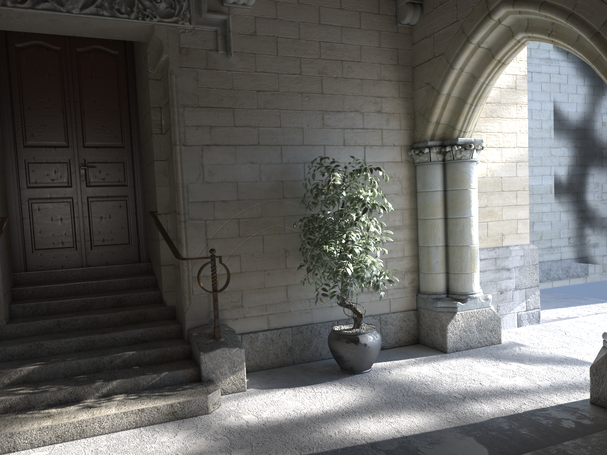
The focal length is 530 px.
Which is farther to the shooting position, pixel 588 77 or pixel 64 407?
pixel 588 77

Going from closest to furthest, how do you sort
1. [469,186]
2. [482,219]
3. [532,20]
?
1. [532,20]
2. [469,186]
3. [482,219]

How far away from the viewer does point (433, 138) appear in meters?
4.39

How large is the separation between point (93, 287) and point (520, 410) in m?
3.34

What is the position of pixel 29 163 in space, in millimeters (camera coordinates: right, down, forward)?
(-2303, -741, 4411)

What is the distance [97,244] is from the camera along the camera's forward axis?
4654 millimetres

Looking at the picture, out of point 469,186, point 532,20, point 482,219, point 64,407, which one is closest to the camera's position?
point 64,407

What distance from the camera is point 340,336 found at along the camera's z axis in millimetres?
3799

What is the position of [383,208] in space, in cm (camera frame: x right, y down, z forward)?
(55, -30, 362)

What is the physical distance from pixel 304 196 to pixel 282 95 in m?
0.82

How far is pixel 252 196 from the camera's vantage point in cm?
396

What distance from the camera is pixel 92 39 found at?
4552 mm

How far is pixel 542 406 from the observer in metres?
3.08

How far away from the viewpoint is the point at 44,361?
3.43 m

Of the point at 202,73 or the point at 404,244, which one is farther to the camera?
the point at 404,244

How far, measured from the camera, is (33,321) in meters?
3.75

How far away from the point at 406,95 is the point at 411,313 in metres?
1.87

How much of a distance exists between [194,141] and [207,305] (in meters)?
1.19

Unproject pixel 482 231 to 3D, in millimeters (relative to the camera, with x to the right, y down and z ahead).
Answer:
(1662, -191, 4866)

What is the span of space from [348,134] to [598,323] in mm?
3092

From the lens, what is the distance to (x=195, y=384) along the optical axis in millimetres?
3416

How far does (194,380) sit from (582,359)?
9.35 feet

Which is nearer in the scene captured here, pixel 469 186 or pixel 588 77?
pixel 469 186
